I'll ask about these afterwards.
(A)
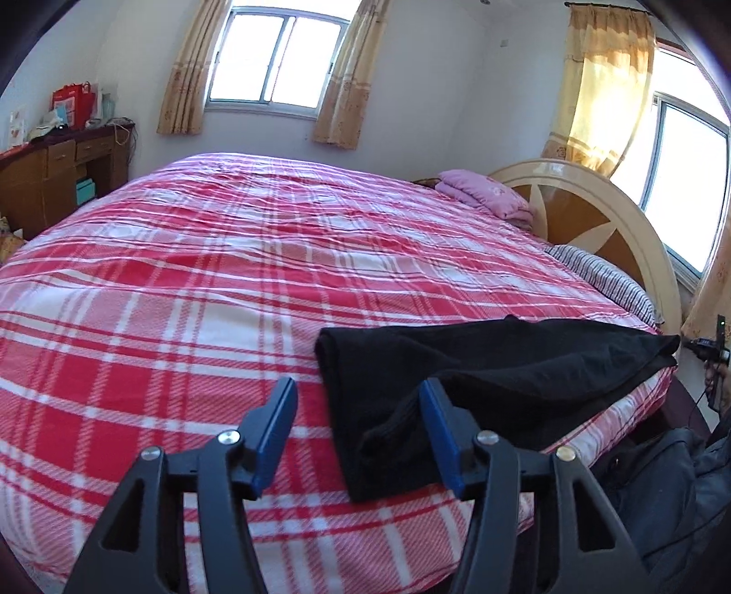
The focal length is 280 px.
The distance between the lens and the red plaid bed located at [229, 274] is 0.238 metres.
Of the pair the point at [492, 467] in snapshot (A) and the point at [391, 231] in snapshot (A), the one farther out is the point at [391, 231] in snapshot (A).
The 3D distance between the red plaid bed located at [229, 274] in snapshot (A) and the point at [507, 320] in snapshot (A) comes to 0.299 metres.
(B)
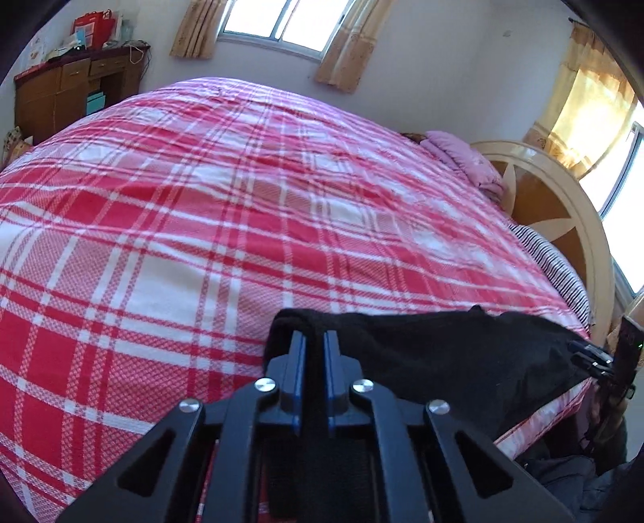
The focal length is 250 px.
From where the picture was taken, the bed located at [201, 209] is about 0.187 metres away.
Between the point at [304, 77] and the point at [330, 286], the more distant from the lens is the point at [304, 77].
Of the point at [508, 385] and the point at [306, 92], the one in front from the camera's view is the point at [508, 385].
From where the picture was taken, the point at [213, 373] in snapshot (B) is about 0.114 metres away.
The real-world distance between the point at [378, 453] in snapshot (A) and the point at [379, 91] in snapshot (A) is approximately 2.485 metres.
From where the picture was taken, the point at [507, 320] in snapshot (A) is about 0.288 metres away.
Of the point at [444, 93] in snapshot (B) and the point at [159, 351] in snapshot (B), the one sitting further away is the point at [444, 93] in snapshot (B).
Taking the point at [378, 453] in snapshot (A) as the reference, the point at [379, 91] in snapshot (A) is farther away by 1.621 metres.
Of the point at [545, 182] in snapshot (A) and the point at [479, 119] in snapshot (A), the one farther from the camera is the point at [479, 119] in snapshot (A).
